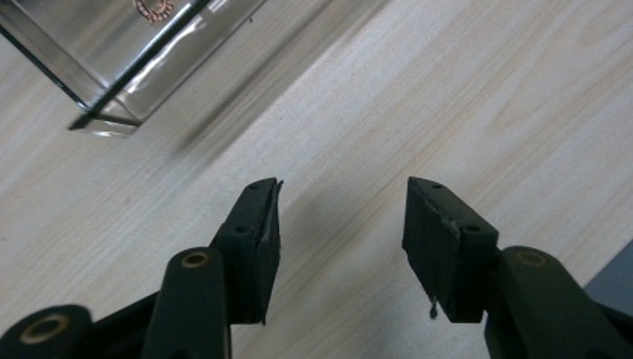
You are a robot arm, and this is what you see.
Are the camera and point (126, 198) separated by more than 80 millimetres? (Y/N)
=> Y
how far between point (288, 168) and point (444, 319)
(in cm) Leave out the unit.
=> 8.3
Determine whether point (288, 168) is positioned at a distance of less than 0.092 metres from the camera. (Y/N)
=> N
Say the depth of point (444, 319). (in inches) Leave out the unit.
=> 4.8
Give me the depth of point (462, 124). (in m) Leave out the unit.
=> 0.128
